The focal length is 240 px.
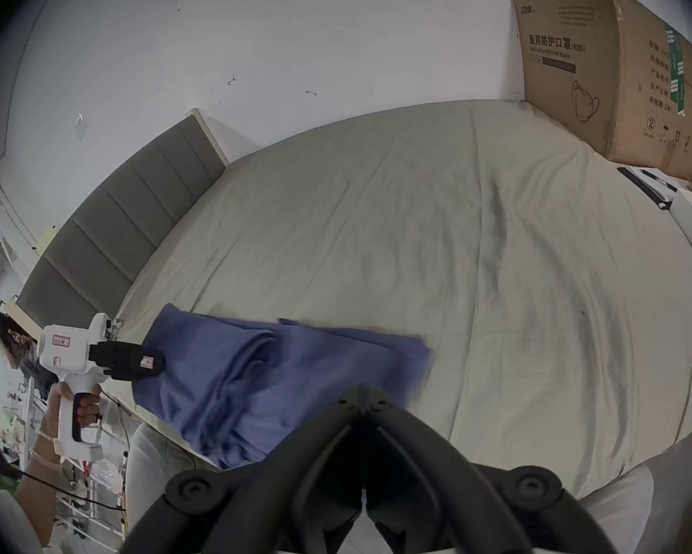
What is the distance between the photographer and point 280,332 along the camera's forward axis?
29.5 centimetres

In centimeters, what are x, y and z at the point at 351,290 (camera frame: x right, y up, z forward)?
(0.7, -1.8, 31.7)

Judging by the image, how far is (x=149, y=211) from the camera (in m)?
0.733

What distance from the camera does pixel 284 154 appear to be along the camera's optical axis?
840mm

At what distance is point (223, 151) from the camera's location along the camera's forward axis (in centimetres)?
112.2

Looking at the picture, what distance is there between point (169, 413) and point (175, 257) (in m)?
0.524

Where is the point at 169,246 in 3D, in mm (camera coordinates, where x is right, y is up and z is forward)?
(-607, 109, 703)

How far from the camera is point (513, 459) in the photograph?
13.9cm

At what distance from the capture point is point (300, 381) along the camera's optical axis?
23.4cm

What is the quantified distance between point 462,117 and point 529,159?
0.357 metres

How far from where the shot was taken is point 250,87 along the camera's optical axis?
0.853 m

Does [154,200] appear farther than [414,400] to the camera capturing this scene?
Yes

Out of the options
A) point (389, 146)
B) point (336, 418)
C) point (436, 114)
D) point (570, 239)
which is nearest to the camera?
point (336, 418)

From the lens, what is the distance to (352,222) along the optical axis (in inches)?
16.13

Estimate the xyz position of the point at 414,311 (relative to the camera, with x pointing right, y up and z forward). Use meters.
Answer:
(0.077, -0.039, 0.267)

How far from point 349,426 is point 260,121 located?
129.0 cm

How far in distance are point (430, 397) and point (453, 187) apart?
1.142 feet

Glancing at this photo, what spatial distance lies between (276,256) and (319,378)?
25.4 cm

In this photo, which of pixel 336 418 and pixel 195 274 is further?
pixel 195 274

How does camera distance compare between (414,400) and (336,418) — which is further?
(414,400)

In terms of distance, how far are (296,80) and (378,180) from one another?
2.610 feet

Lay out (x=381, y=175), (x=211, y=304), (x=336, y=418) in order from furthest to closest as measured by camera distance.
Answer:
(x=381, y=175) → (x=211, y=304) → (x=336, y=418)

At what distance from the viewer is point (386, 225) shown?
0.377m
